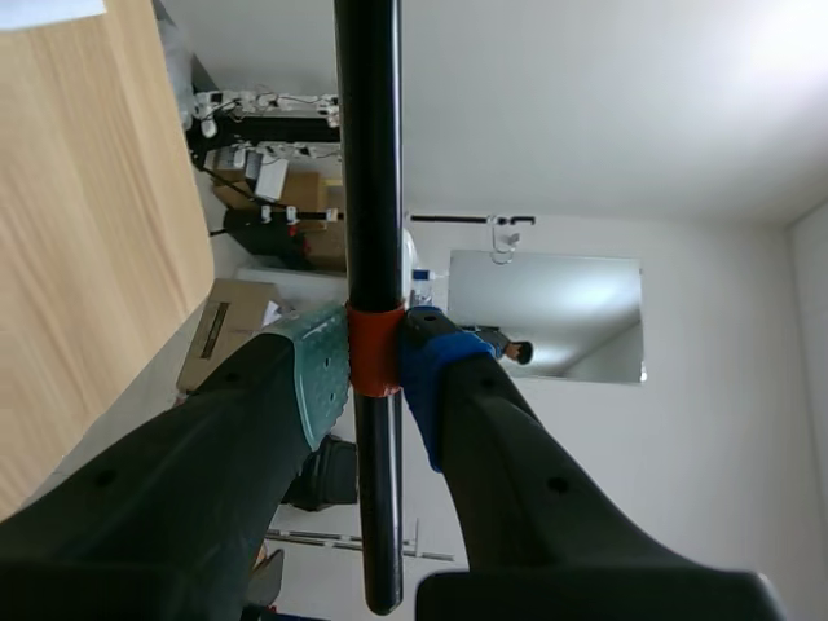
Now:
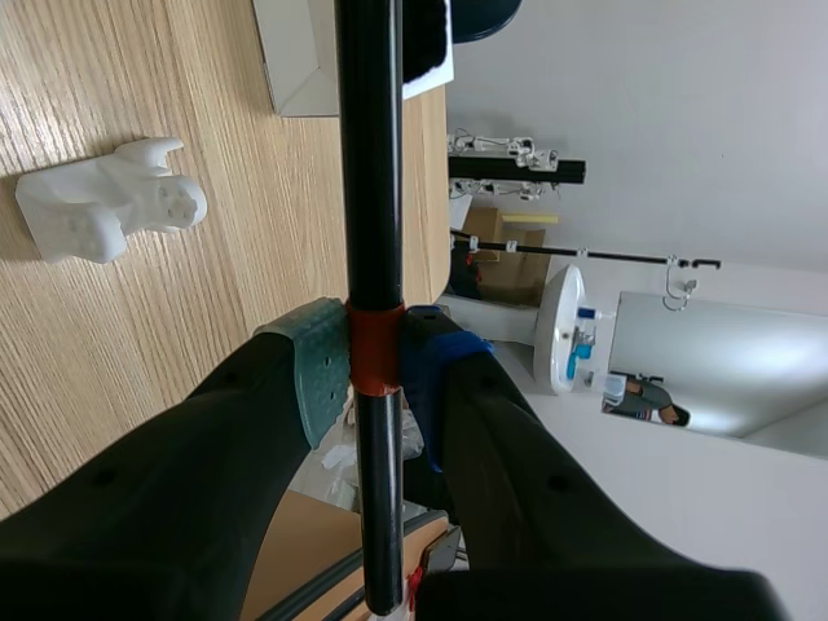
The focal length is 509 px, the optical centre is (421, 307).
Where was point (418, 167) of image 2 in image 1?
[127, 145]
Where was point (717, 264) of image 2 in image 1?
[532, 220]
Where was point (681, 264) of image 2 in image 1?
[500, 222]
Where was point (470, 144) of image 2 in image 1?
[274, 102]
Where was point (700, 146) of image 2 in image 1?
[508, 101]
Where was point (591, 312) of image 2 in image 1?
[425, 273]
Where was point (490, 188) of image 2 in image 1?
[306, 151]
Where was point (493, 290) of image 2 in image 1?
[322, 260]
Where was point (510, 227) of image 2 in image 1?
[334, 192]
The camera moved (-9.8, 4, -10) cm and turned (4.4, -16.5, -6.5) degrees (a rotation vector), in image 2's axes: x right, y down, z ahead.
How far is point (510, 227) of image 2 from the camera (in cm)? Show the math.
In image 1: (334, 192)
Lens distortion: small
Corrected for the turn = (334, 192) rotated by (-4.4, 16.5, 6.5) degrees = (493, 232)
Disparity in x = 493 - 510 = -17 px
Pixels from centre = 493 - 421 = 72 px
Depth = (focal length × move right - pixels from centre × move ahead) / disparity = (509 × (-9.8) - 72 × (-10)) / (-17) = (-4988.2 - (-720)) / (-17) = -4268.2 / (-17) = 251.1 cm
